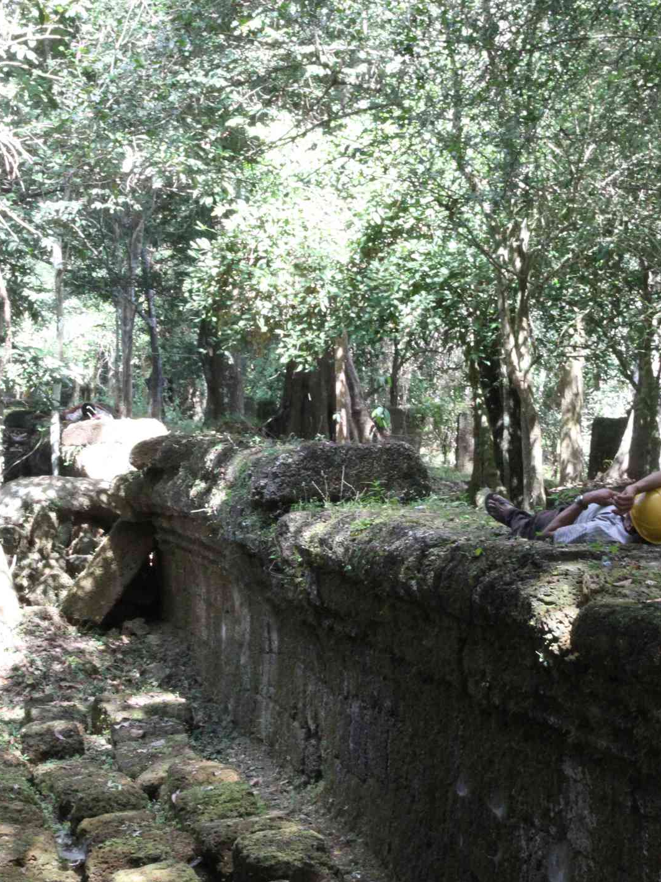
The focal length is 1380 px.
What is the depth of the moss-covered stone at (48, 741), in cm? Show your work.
Opposite edges: (21, 744), (83, 735)
True span ≈ 36.7 cm
Apparent span = √((83 − 21)² + (744 − 735)²) = 63 px
Distance = focal length × true span / apparent span = 1380 × 36.7 / 63 = 803.9 cm
